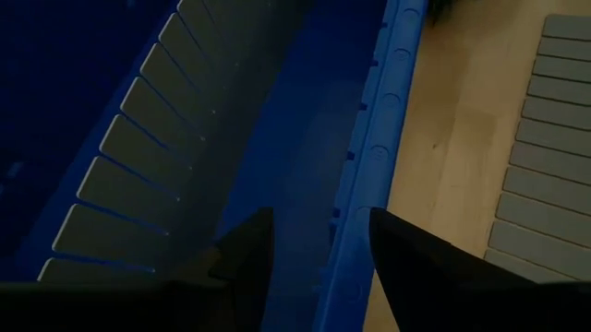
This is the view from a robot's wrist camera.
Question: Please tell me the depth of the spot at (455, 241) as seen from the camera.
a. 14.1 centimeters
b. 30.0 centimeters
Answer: b

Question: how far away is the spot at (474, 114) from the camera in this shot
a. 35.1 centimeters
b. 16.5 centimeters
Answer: a

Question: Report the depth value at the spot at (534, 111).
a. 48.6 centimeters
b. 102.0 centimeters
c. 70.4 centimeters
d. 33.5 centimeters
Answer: d

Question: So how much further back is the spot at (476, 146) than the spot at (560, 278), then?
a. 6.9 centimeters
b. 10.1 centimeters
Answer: a

